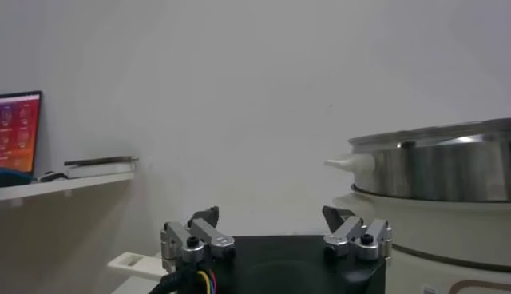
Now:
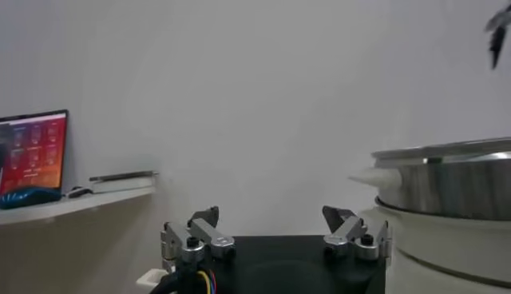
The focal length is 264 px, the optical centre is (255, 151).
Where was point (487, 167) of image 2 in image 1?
[455, 150]
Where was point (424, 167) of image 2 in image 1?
[398, 151]
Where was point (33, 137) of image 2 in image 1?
[3, 118]
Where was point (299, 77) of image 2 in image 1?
[284, 65]
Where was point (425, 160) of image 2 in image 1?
[399, 144]
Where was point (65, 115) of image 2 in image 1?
[39, 97]
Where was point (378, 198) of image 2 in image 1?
[354, 185]
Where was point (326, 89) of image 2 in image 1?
[310, 78]
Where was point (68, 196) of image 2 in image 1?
[39, 180]
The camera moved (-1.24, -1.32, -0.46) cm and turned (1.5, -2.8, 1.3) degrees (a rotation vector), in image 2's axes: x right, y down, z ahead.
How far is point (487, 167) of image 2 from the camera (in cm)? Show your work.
In image 1: (455, 150)
Lens distortion: small
Corrected for the turn = (455, 150) rotated by (-1.5, 2.8, -1.3) degrees = (476, 152)
Disparity in y = 152 - 167 = -15 px
Pixels from centre = 152 - 151 = 1 px
Depth = (focal length * move down - pixels from centre * move ahead) / disparity = (264 * (-1.32) - 1 * (-0.46)) / (-15) = (-348.48 - (-0.46)) / (-15) = -348.02 / (-15) = 23.2 cm
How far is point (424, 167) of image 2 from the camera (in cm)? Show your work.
In image 1: (398, 151)
Lens distortion: small
Corrected for the turn = (398, 151) rotated by (-1.5, 2.8, -1.3) degrees = (415, 155)
Disparity in y = 155 - 167 = -12 px
Pixels from centre = 155 - 151 = 4 px
Depth = (focal length * move down - pixels from centre * move ahead) / disparity = (264 * (-1.32) - 4 * (-0.46)) / (-12) = (-348.48 - (-1.84)) / (-12) = -346.64 / (-12) = 28.9 cm
